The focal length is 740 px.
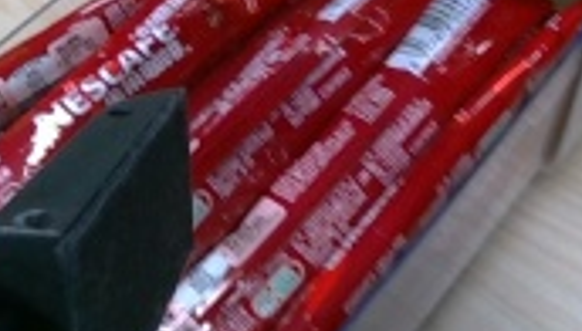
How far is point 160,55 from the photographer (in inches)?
7.18

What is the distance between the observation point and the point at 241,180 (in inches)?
6.62

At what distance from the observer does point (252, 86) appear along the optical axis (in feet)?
0.612

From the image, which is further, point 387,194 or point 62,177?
point 387,194

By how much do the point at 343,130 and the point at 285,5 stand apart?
4.9 centimetres

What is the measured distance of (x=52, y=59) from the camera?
195 mm

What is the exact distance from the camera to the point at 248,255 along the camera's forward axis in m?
0.162

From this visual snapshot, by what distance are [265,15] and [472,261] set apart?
98mm

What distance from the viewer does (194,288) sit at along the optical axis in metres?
0.163

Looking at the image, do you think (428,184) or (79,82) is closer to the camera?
(428,184)

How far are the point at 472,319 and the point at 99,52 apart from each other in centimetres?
12.8

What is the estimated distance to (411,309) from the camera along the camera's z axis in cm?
18.6

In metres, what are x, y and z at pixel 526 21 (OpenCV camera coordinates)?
(0.059, -0.036, 0.177)

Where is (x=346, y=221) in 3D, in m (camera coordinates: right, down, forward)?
(0.013, 0.012, 0.163)

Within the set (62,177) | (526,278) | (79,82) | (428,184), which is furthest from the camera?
(526,278)

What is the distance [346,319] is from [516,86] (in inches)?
2.53

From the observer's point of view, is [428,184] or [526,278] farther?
[526,278]

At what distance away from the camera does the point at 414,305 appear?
0.186 meters

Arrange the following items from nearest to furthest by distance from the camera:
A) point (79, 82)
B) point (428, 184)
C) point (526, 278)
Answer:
1. point (428, 184)
2. point (79, 82)
3. point (526, 278)

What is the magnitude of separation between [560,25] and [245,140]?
0.259 feet

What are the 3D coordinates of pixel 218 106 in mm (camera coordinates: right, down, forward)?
(-18, -15, 189)

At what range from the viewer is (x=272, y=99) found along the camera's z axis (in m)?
0.170
